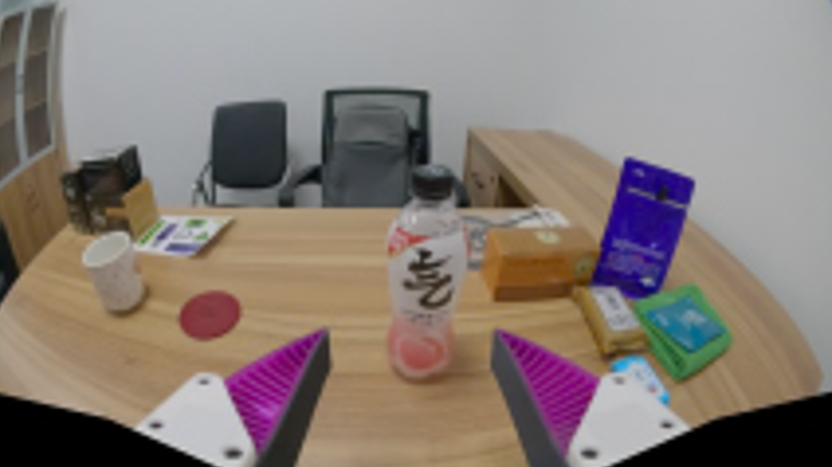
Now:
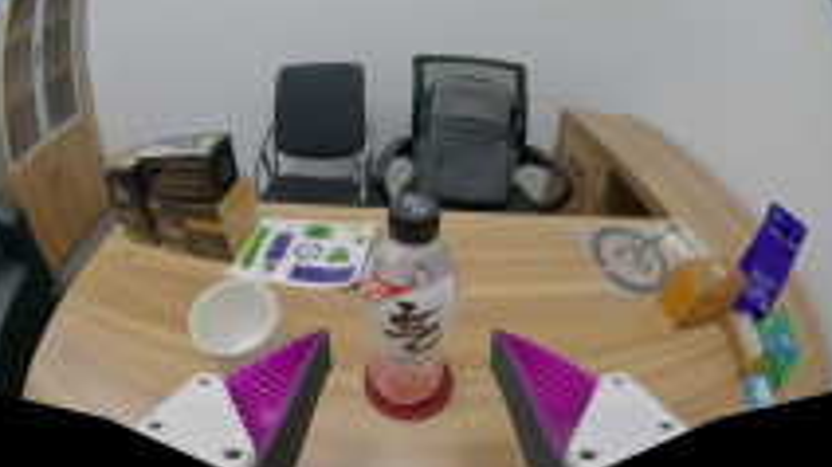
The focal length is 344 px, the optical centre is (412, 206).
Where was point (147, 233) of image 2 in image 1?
[85, 223]
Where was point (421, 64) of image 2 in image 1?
[331, 98]
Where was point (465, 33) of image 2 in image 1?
[381, 68]
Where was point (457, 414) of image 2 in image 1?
[233, 338]
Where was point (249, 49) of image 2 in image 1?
[194, 90]
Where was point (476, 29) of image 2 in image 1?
[392, 63]
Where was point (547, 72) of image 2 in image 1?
[463, 99]
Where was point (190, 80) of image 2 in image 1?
[145, 119]
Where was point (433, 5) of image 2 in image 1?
[351, 44]
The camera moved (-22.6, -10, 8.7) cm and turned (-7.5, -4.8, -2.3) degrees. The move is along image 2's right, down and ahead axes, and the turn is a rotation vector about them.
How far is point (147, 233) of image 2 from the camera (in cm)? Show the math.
In image 1: (85, 223)
Lens distortion: too large to triangulate
Depth by eye: about 43.1 cm
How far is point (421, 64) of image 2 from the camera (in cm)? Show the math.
In image 1: (331, 98)
Lens distortion: too large to triangulate
Depth by eye: about 115.7 cm
